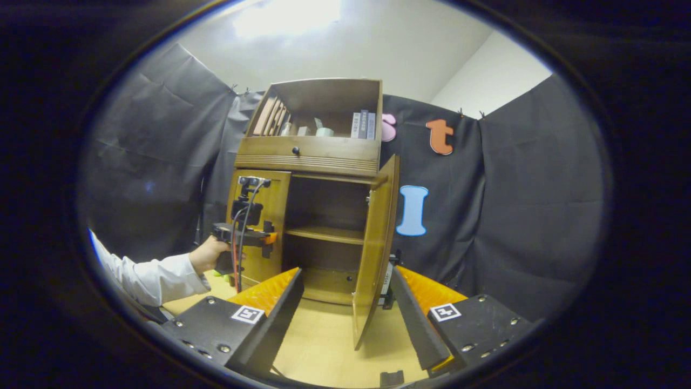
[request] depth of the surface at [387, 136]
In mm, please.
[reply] 960 millimetres
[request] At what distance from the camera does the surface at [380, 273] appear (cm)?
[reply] 26.9 centimetres
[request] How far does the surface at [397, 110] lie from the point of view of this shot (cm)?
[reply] 98.0 centimetres
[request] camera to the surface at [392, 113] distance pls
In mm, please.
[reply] 981 millimetres
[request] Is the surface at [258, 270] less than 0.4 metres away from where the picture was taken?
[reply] no
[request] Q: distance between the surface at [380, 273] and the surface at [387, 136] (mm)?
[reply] 917 millimetres
